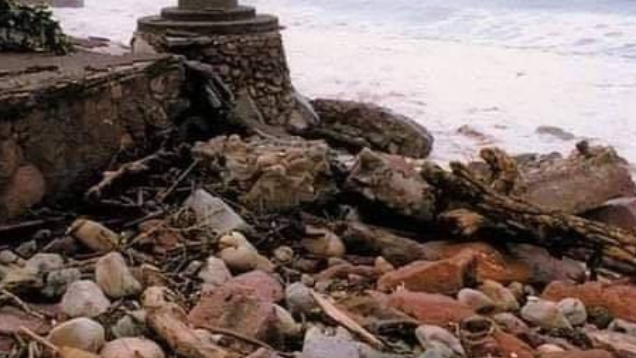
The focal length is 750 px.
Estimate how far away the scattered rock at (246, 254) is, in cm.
435.7
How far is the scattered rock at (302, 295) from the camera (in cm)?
354.1
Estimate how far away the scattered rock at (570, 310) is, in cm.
403.5
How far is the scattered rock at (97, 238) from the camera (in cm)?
444.1
